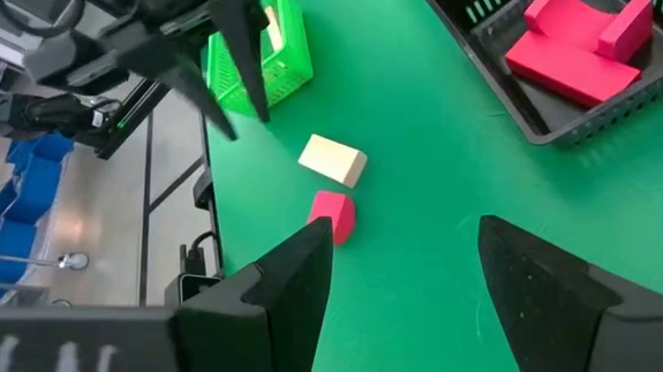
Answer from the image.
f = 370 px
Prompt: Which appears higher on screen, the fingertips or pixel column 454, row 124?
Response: Pixel column 454, row 124.

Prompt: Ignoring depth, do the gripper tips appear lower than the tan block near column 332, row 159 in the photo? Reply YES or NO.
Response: YES.

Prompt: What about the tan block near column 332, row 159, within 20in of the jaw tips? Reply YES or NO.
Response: YES.

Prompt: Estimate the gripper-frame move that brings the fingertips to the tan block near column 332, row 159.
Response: 1.6in left, 1.9in down, 7.8in forward.

